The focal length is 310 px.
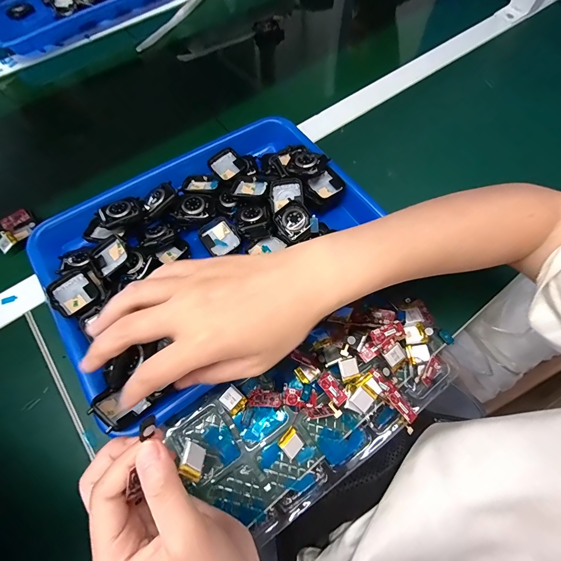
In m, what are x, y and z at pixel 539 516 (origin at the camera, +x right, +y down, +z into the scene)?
(0.163, 0.149, 0.198)

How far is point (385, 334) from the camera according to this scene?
29.0 cm

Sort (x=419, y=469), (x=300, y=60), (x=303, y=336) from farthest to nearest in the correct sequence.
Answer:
(x=300, y=60) → (x=419, y=469) → (x=303, y=336)

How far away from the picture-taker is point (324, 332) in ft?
0.99

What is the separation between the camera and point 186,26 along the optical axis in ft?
2.10

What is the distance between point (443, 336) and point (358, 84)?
0.99 meters

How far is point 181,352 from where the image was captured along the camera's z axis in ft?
0.59

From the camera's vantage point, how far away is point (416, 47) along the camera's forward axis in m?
1.01

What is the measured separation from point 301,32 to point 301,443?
39.42 inches

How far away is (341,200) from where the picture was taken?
355 mm

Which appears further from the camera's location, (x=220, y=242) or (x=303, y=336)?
(x=220, y=242)

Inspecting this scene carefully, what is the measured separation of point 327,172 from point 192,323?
0.830 feet

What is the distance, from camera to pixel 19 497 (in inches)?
11.72

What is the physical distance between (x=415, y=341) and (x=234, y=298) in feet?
0.65

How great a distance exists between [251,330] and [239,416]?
0.13 m

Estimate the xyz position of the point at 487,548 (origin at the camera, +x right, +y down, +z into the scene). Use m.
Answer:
(0.140, 0.182, 0.213)

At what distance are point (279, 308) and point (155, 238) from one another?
0.628 ft

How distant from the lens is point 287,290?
198 millimetres

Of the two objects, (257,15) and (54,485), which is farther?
(257,15)

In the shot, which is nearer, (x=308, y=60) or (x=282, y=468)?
(x=282, y=468)

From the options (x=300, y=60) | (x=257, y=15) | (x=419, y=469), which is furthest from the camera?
(x=300, y=60)

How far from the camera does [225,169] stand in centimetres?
37.7

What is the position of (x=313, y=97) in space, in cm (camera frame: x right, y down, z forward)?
(10.7, -58.7, 100.8)
